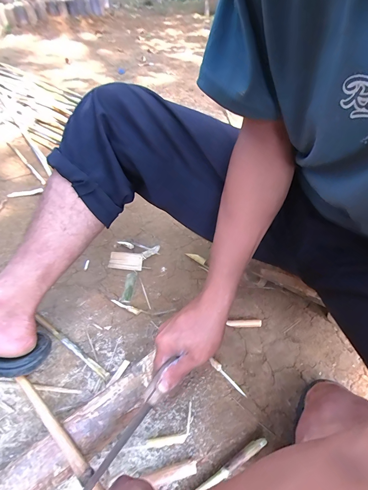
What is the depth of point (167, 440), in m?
0.412
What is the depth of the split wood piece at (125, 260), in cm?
68.2
